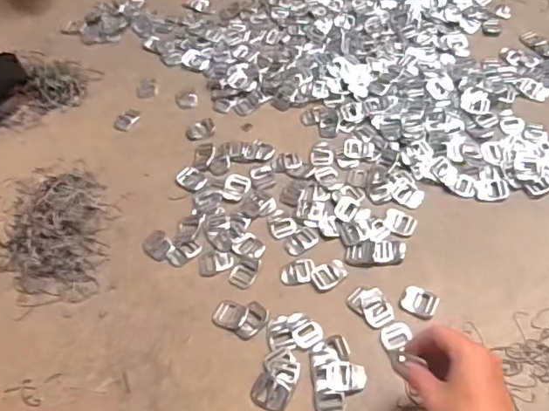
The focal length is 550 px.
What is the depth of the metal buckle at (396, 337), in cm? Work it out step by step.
Edges: (379, 336), (412, 336)
Physical size ≈ 3.4 cm
Apparent size = 412 - 379 = 33 px
Distance = focal length * physical size / apparent size = 550 * 3.4 / 33 = 56.7 cm
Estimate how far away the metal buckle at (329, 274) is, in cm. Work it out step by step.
Edges: (312, 283), (344, 267)
Physical size ≈ 4.0 cm
Apparent size = sqrt((344 - 312)^2 + (283 - 267)^2) = 36 px
Distance = focal length * physical size / apparent size = 550 * 4.0 / 36 = 61.1 cm
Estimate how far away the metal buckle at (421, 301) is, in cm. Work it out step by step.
Edges: (402, 294), (436, 310)
Physical size ≈ 4.0 cm
Apparent size = sqrt((436 - 402)^2 + (310 - 294)^2) = 38 px
Distance = focal length * physical size / apparent size = 550 * 4.0 / 38 = 57.9 cm
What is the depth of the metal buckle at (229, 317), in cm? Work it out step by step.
Edges: (215, 309), (245, 319)
Physical size ≈ 3.3 cm
Apparent size = sqrt((245 - 215)^2 + (319 - 309)^2) = 32 px
Distance = focal length * physical size / apparent size = 550 * 3.3 / 32 = 56.7 cm
